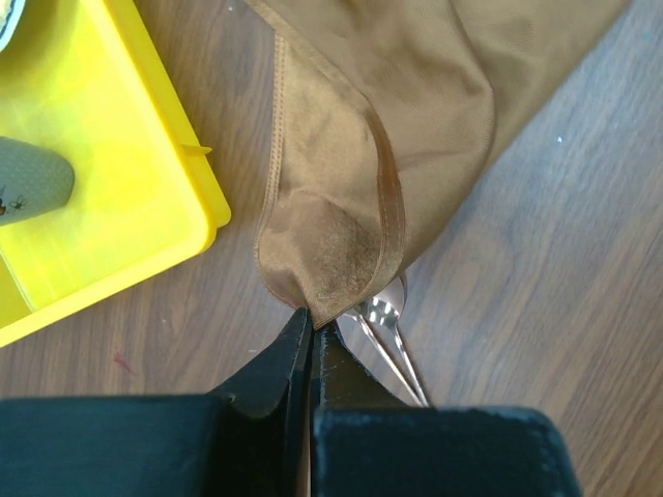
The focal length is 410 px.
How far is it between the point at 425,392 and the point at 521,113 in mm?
195

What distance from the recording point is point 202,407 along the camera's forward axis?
3.4cm

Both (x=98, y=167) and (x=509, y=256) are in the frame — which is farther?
(x=98, y=167)

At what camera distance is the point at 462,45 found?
0.226 m

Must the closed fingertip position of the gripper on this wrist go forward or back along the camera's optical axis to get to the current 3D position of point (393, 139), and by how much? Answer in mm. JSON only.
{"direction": "forward", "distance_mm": 89}

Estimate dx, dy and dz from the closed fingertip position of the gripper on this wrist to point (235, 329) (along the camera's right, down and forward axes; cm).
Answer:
(-7.1, 3.6, 16.4)

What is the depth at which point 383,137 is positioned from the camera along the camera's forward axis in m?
0.238

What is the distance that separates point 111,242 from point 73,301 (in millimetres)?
69

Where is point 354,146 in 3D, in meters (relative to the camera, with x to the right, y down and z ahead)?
(0.010, -0.064, 0.245)

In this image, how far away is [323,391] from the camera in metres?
0.076

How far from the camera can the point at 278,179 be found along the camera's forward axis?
0.907 feet

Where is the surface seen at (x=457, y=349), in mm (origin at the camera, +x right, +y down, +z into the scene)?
(82, 67, 276)

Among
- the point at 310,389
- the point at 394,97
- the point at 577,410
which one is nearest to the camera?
the point at 310,389

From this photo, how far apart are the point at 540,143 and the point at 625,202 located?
0.061m

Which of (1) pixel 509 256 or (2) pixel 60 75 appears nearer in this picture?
(1) pixel 509 256

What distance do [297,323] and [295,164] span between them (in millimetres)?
163

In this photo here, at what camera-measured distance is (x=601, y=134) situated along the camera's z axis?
0.233m

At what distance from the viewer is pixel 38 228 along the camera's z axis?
1.093ft

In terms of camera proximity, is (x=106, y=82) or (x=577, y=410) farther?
(x=106, y=82)

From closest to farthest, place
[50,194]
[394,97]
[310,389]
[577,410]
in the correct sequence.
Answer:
[310,389] → [394,97] → [577,410] → [50,194]

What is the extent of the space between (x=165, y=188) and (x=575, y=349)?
0.306 metres

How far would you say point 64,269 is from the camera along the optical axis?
0.335 meters

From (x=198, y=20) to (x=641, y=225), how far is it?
313 mm

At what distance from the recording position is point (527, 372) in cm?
26.8

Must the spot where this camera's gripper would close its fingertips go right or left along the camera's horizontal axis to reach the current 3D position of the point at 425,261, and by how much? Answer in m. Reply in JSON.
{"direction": "right", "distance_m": 0.066}

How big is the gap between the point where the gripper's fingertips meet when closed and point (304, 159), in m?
0.142

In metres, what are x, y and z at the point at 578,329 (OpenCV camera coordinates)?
(0.154, 0.050, 0.256)
